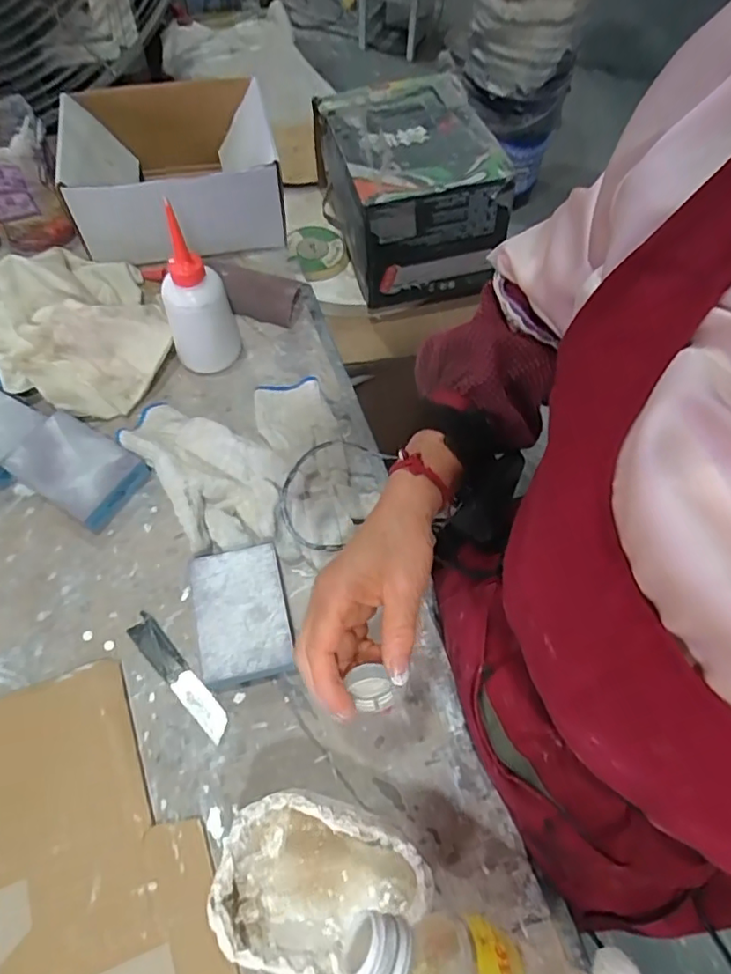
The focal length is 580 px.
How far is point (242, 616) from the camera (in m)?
0.44
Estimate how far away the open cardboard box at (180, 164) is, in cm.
64.9
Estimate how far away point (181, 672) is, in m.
0.44
